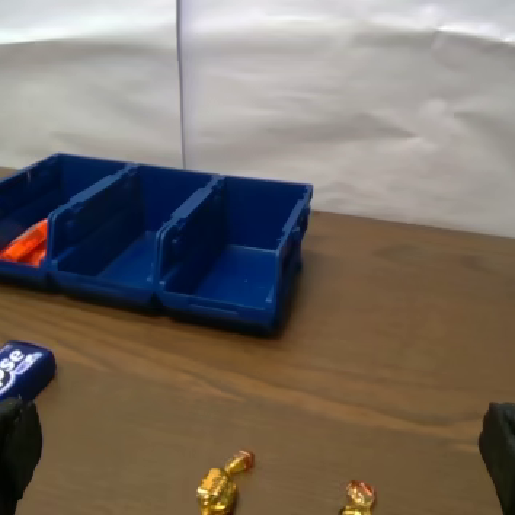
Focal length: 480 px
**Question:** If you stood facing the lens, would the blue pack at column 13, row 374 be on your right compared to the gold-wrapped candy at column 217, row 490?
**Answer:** Yes.

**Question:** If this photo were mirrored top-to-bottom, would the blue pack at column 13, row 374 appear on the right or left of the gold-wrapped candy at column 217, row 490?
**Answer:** Left.

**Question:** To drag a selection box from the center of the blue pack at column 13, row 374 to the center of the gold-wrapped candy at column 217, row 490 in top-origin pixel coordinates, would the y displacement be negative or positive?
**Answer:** Positive.

